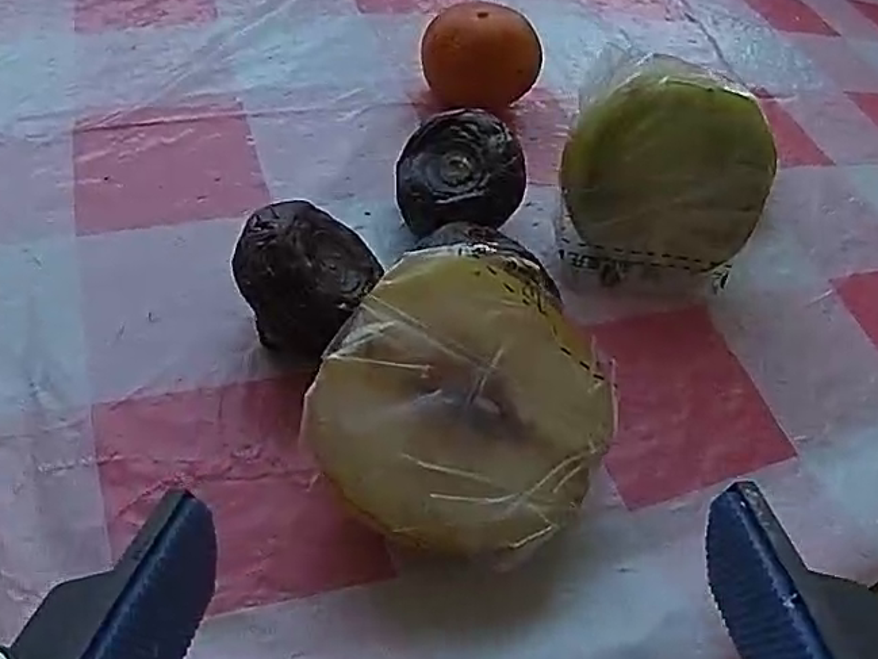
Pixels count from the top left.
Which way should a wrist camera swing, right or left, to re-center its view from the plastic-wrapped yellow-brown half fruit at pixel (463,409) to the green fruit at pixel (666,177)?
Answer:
right
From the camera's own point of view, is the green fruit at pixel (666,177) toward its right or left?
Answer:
right
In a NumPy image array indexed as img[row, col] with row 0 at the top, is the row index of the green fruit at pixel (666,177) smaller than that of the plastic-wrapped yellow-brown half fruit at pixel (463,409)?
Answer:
yes
